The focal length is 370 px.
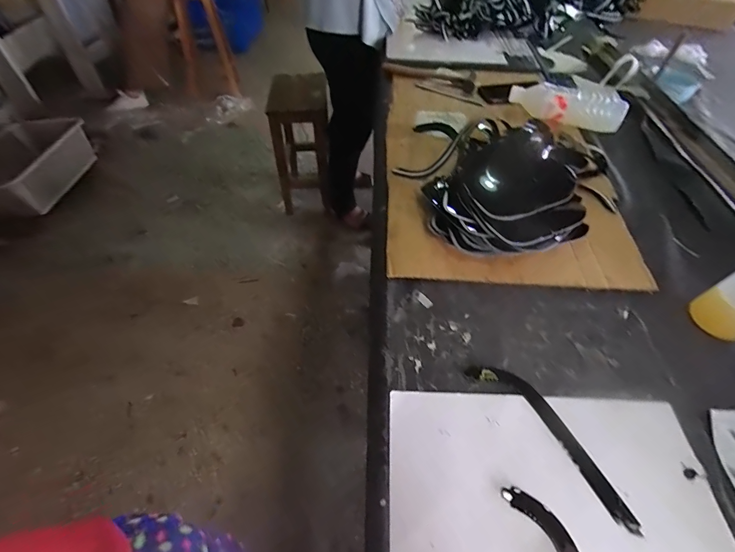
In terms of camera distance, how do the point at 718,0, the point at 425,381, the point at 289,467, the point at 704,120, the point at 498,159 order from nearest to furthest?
the point at 425,381
the point at 498,159
the point at 704,120
the point at 289,467
the point at 718,0

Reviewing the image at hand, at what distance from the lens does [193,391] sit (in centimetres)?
125.1

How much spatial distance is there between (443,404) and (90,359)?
145.1 cm

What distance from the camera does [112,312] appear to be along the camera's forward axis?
4.895 ft

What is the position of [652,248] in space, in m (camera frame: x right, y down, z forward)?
(0.463, -0.045, 0.604)

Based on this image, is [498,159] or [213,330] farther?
[213,330]

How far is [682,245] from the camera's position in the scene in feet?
1.989

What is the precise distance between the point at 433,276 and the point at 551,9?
1.107 metres

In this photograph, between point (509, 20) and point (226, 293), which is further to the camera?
point (226, 293)

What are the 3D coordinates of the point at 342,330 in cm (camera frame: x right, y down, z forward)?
(-9.3, 20.5, 138.6)

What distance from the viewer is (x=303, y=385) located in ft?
4.242

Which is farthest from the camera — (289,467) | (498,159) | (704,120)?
(289,467)

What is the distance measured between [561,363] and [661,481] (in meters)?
0.142

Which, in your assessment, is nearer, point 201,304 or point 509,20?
point 509,20

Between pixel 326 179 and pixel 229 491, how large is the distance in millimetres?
1303

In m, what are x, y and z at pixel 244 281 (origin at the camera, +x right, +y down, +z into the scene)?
(-0.535, 0.022, 1.611)

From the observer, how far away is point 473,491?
368 millimetres

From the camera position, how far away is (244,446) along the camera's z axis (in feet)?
3.866

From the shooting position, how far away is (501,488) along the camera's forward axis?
0.367m

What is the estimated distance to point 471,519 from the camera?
0.355m

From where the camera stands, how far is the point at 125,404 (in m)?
1.209

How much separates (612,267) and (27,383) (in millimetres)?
1734

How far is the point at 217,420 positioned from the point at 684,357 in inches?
47.85
